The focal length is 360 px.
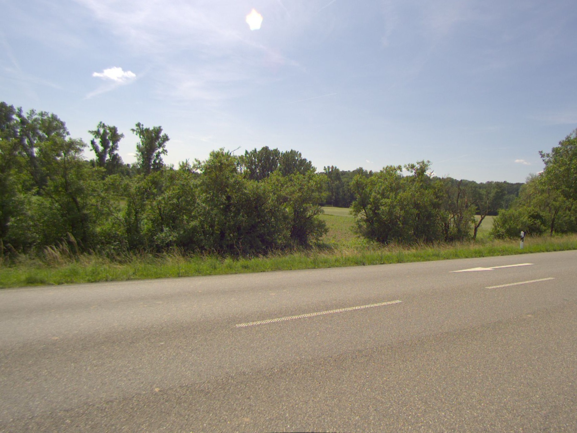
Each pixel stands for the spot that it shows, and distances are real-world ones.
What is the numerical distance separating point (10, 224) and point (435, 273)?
1395 cm

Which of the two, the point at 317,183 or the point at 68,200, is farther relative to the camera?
the point at 317,183

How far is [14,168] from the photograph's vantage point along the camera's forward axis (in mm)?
14740

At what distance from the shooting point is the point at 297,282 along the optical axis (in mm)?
7747

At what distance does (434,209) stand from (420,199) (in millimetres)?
1215

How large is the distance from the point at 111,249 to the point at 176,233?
98.2 inches

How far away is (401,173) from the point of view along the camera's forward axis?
2407 cm

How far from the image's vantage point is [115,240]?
601 inches

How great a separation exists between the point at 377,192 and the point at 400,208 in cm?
196

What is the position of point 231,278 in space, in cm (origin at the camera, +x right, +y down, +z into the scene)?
(-126, 134, 802)

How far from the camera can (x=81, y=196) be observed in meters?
15.1

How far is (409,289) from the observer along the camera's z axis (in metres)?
7.15

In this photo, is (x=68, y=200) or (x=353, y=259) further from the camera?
(x=68, y=200)

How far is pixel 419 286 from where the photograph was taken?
24.4 feet

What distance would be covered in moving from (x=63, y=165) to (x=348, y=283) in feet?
43.0

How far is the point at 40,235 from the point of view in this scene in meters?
14.3

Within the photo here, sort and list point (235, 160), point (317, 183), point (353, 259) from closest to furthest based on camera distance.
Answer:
point (353, 259), point (235, 160), point (317, 183)

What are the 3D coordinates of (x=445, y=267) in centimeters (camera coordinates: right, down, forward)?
(466, 145, 1027)

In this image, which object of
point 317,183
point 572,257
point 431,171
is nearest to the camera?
point 572,257

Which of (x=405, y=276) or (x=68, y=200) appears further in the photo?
(x=68, y=200)

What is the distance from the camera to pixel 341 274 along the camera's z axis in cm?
885

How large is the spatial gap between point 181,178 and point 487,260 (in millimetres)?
12685

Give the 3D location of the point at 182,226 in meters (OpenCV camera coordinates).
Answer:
(-4.53, 0.42, 15.47)
